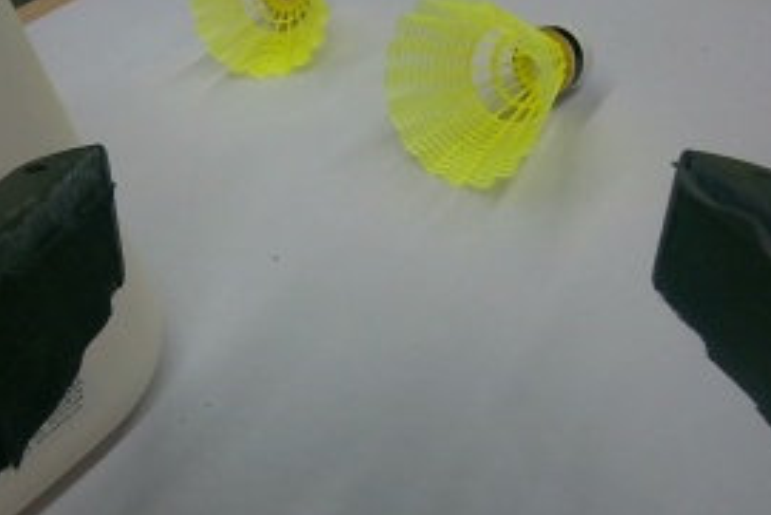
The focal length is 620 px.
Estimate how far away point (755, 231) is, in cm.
7.5
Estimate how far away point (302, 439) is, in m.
0.151
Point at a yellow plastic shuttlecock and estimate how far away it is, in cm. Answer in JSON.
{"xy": [260, 12], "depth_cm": 30.1}
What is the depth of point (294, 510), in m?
0.138
